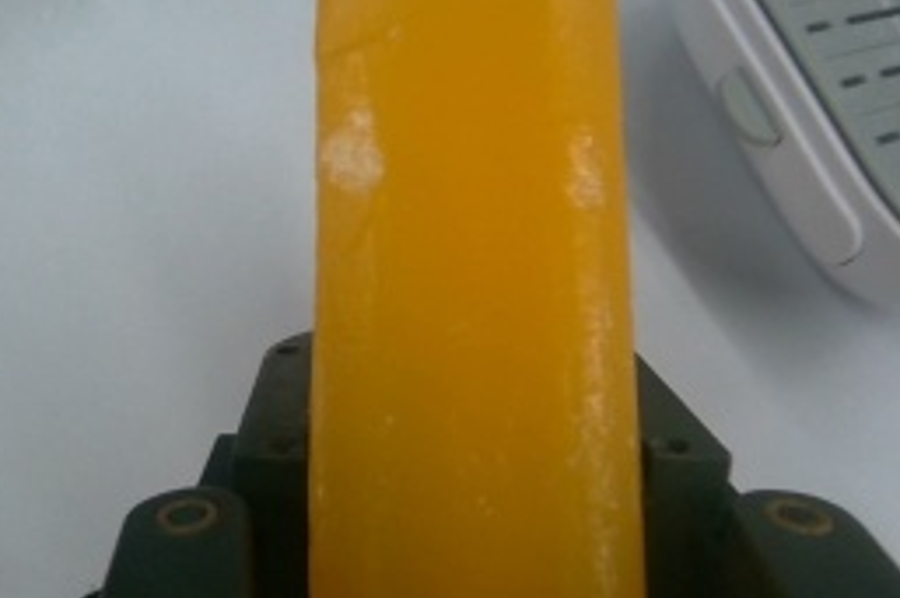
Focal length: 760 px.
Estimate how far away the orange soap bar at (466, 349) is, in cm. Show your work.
Physical size ≈ 2.9 cm
Edge pixels: (315, 355), (627, 344)
Apparent size = sqrt((627 - 315)^2 + (355 - 344)^2) = 312 px
Depth = focal length * physical size / apparent size = 760 * 2.9 / 312 = 7.1 cm
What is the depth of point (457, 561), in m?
0.07
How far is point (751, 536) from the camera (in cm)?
6.9
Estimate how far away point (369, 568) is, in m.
0.07
